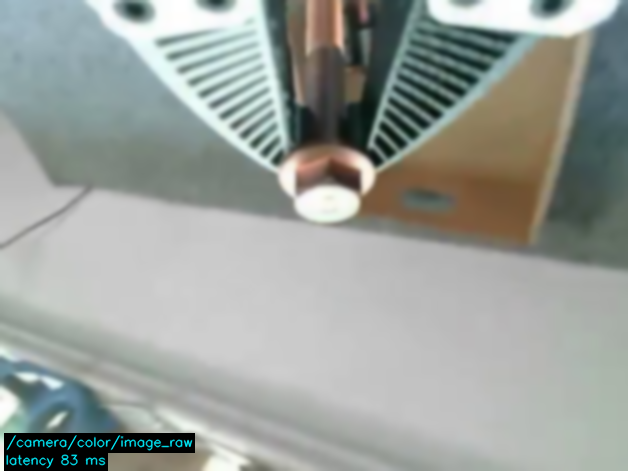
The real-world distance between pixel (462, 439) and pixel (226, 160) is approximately 39.0 cm.
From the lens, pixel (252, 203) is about 63.4 cm away.
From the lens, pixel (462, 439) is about 37.1 cm away.
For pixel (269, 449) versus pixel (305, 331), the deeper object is pixel (305, 331).
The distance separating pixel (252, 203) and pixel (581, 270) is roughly 37.4 cm.
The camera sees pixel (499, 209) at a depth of 39.0 cm.
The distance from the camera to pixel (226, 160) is 59.2 cm.
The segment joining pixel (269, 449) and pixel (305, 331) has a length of 11.7 cm.
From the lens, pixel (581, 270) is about 44.4 cm away.
